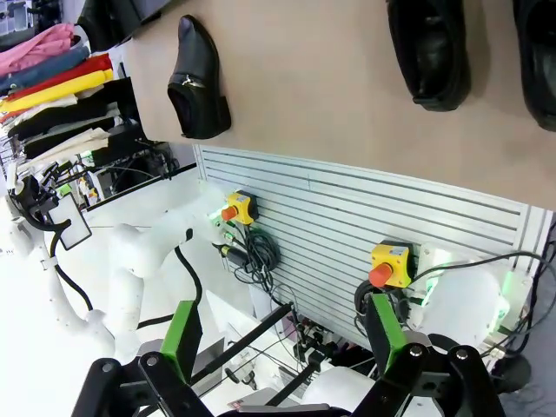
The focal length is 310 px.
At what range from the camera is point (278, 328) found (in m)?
1.065

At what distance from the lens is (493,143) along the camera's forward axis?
0.308m

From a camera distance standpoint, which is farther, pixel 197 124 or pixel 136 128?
pixel 136 128

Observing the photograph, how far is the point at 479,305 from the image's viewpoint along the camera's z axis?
45.0cm

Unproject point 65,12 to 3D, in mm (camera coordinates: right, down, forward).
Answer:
(-3977, -3761, 3996)

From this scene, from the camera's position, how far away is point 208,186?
110.0 centimetres

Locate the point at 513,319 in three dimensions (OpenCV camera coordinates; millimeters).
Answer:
(454, 202, 466)

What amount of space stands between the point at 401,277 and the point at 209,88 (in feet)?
1.750

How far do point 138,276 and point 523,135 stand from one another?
0.926 m

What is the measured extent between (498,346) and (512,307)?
81 mm

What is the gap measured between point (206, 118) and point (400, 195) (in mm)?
407

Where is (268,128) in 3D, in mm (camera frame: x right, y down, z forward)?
(-21, -161, 571)

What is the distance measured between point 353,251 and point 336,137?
0.354 metres

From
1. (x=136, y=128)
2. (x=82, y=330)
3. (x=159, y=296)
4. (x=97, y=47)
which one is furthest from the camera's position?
(x=136, y=128)

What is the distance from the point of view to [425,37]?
11.18 inches

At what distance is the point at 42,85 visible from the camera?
136.4 cm

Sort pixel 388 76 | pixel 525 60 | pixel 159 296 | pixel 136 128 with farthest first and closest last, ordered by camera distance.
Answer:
1. pixel 136 128
2. pixel 159 296
3. pixel 388 76
4. pixel 525 60

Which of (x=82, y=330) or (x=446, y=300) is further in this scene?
(x=82, y=330)

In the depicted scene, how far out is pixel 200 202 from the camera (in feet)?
3.233

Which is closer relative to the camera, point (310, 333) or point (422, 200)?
point (422, 200)

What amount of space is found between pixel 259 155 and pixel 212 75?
0.302m

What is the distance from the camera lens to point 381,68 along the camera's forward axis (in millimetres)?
369

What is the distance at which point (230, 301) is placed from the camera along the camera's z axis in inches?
49.83
